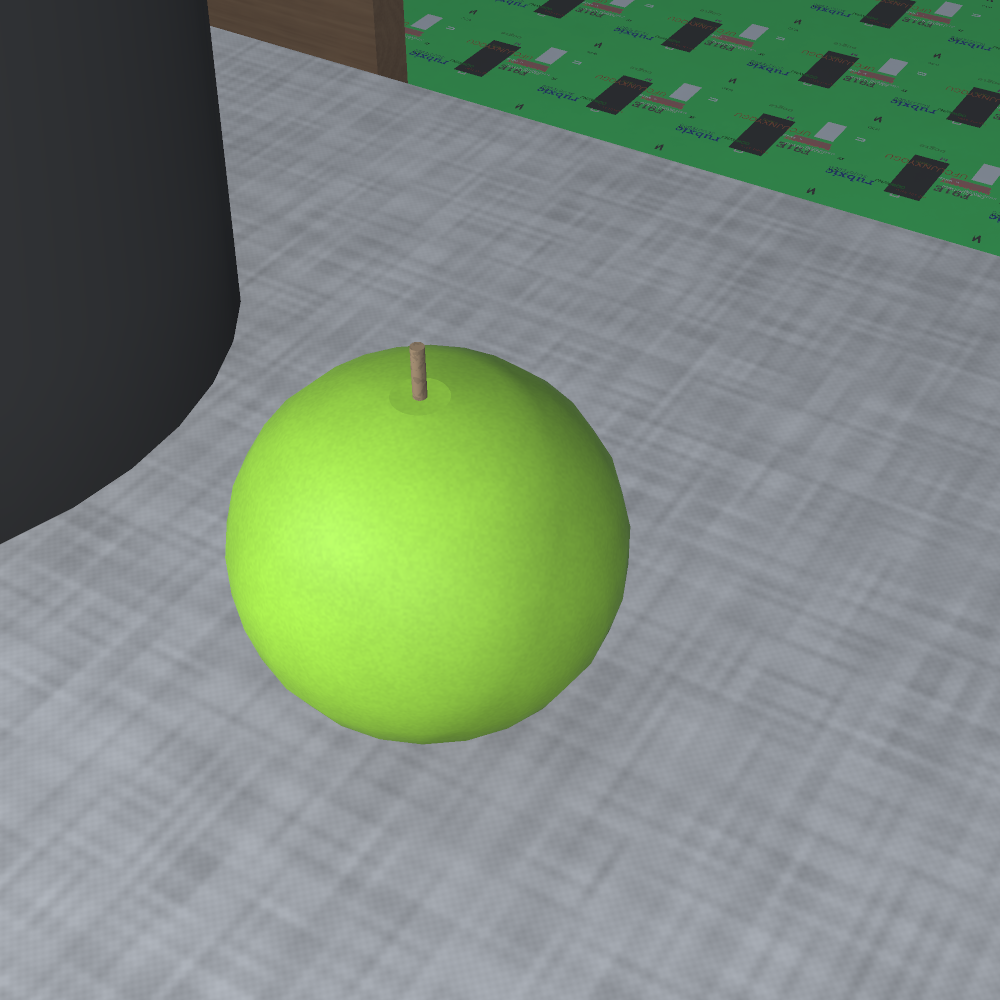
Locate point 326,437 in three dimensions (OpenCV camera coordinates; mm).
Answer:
(-28, -10, 268)

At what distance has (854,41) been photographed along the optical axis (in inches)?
95.47

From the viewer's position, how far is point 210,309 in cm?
37.6

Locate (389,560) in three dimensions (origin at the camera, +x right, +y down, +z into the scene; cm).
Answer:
(-1.7, 1.0, 25.8)

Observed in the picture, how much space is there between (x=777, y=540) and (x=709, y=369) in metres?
0.060

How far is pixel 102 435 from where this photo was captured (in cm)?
34.9

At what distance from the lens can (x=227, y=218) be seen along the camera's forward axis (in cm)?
38.7

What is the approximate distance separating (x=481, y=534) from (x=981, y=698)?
110 millimetres

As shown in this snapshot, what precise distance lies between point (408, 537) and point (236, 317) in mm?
161

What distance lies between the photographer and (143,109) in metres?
0.324

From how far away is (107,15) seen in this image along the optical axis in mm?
304

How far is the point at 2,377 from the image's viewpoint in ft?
1.054

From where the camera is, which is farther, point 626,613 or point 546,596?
point 626,613

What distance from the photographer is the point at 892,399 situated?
0.376 metres

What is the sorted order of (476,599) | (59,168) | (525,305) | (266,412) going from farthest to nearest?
(525,305)
(266,412)
(59,168)
(476,599)

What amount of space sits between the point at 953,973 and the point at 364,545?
11.7cm

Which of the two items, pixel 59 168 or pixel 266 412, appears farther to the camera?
pixel 266 412

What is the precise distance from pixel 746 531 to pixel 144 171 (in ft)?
0.472

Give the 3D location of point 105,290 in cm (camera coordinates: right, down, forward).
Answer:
(-8.0, -4.2, 33.2)

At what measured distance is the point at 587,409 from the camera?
0.375 m

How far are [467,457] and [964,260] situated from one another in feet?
0.677

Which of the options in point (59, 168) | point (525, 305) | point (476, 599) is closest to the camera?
point (476, 599)
